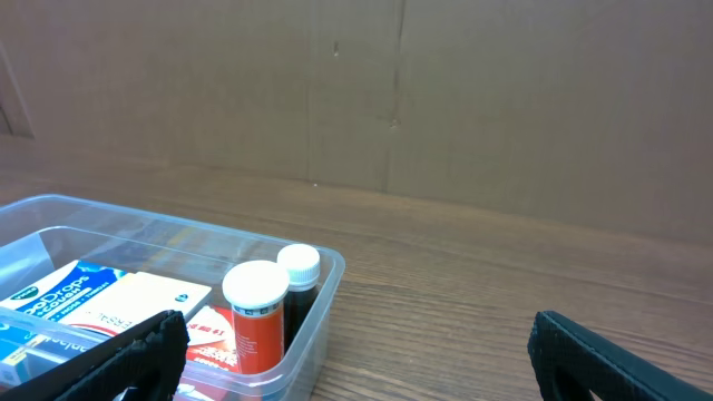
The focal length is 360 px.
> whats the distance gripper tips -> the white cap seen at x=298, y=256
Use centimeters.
around 16 cm
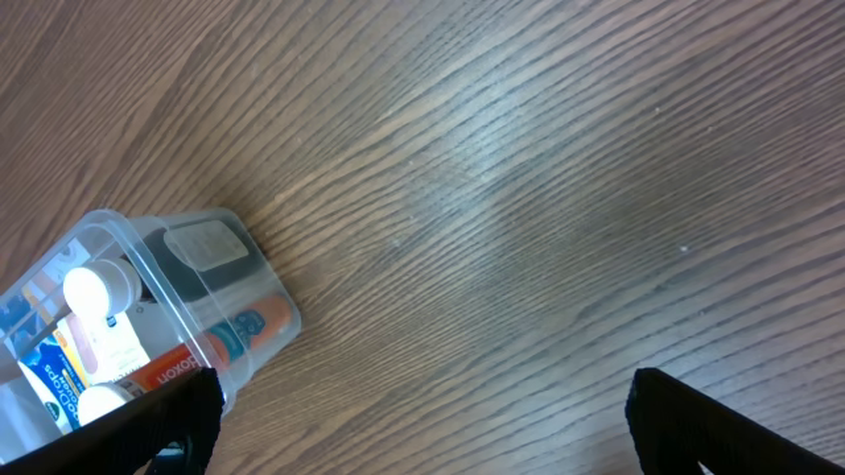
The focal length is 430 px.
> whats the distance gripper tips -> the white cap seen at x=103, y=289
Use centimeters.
around 20 cm
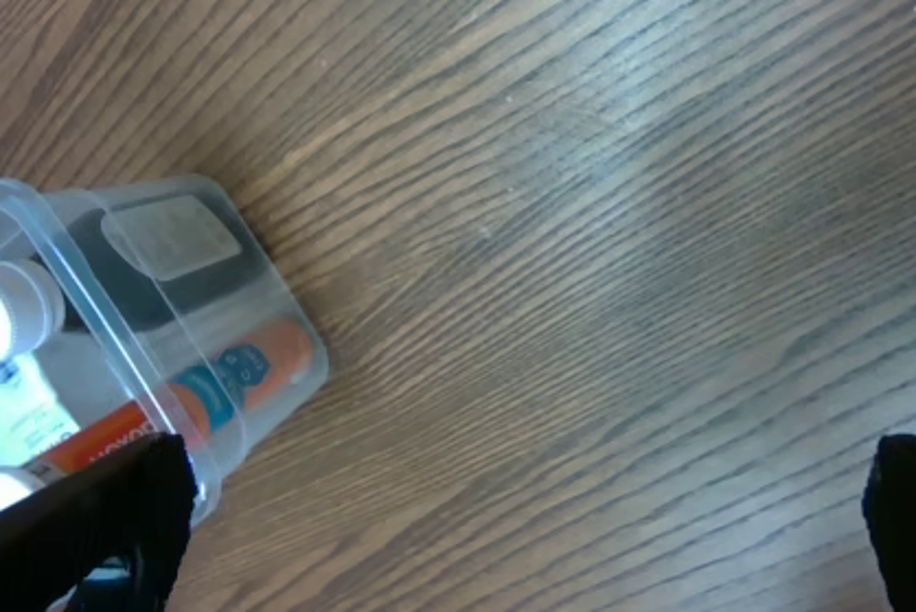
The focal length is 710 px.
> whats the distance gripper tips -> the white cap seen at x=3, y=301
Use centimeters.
around 20 cm
